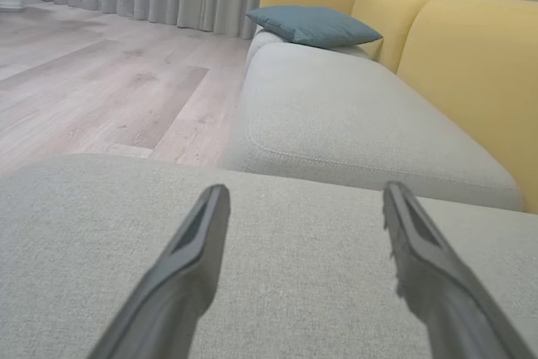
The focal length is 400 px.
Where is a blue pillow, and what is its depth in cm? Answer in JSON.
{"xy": [316, 27], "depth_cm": 170.3}
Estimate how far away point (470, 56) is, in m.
1.11
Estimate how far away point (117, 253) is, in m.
0.32
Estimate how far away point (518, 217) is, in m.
0.53
